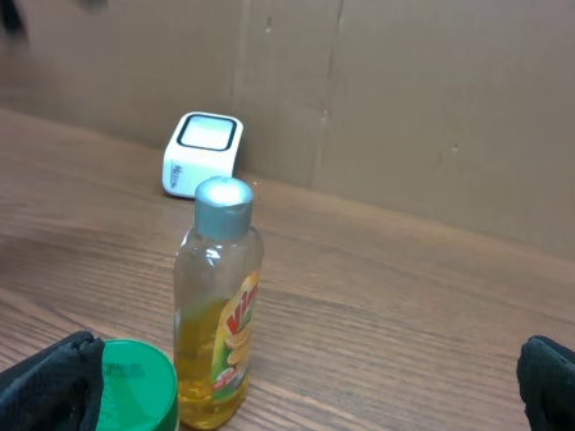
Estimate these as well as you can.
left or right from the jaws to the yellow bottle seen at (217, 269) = left
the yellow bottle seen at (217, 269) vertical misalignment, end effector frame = down 2.1 in
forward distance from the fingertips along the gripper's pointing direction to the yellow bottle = 4.5 in
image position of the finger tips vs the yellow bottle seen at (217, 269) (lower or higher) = lower
